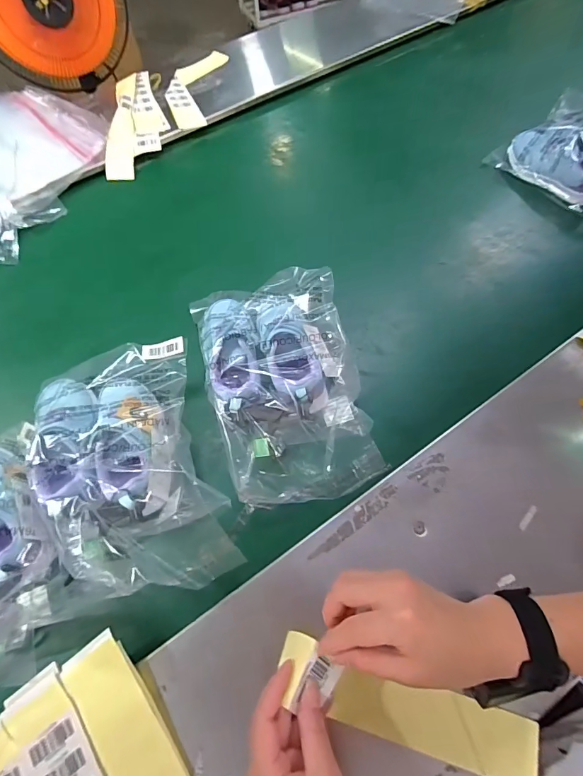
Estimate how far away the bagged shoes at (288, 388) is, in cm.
50.5
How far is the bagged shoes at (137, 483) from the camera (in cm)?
46.6
